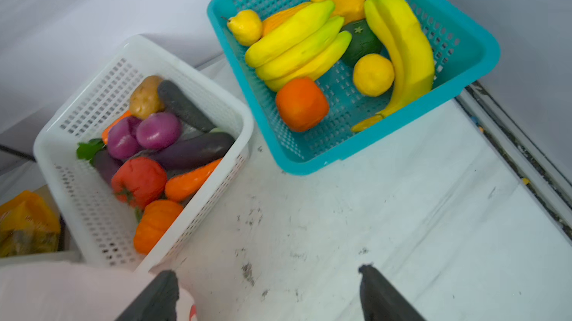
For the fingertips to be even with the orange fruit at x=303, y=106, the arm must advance twenty-seven centimetres.
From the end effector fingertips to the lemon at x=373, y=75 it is thirty-three centimetres.
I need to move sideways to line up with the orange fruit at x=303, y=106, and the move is six centimetres right.
